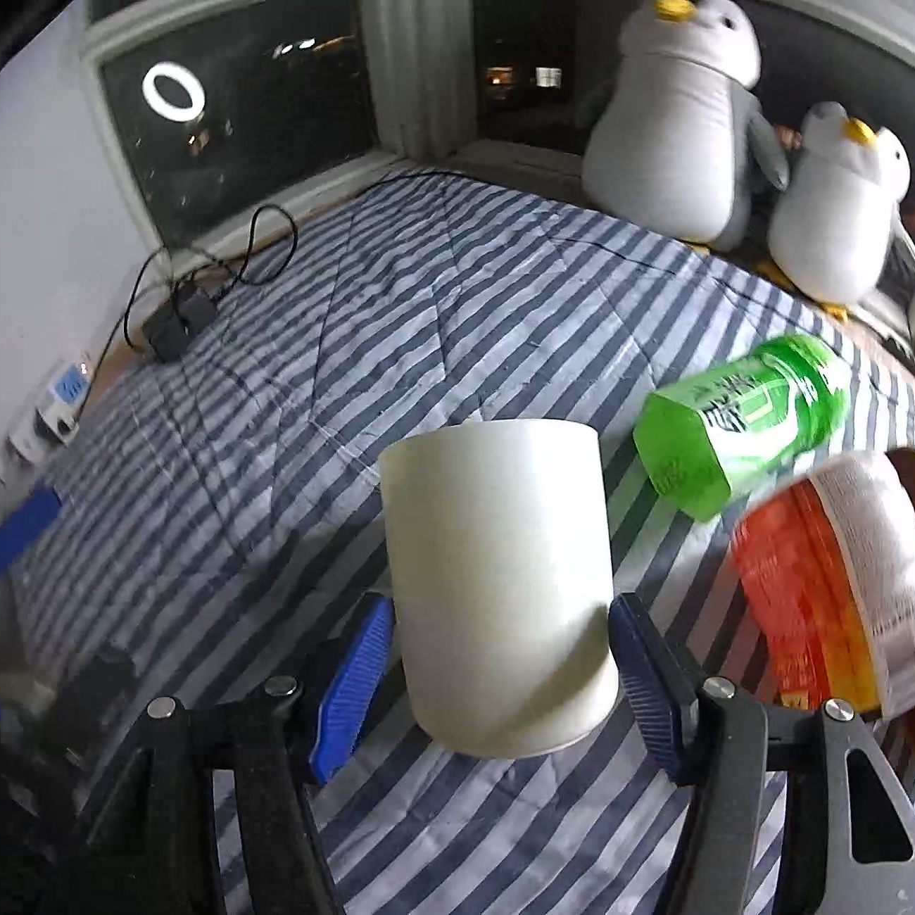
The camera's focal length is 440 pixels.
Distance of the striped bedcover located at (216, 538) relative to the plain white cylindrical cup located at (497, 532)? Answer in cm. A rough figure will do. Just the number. 18
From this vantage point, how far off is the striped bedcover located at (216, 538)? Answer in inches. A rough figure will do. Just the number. 8
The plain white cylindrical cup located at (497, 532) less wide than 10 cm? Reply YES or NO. YES
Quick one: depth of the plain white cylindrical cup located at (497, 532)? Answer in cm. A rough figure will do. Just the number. 11
